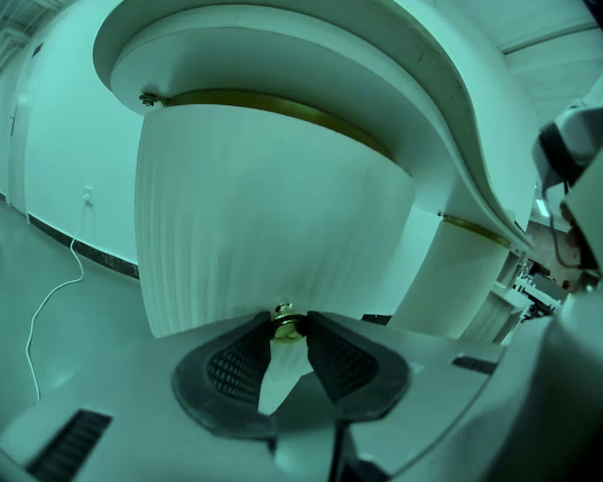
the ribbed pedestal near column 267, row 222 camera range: 10 cm
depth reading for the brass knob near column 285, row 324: 11 cm
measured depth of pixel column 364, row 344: 7 cm
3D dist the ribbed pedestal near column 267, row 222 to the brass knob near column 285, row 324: 7 cm
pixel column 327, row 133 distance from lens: 9 cm
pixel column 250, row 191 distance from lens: 9 cm
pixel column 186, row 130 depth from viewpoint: 8 cm
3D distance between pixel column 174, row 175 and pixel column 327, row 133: 10 cm
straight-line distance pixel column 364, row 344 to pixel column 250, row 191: 10 cm
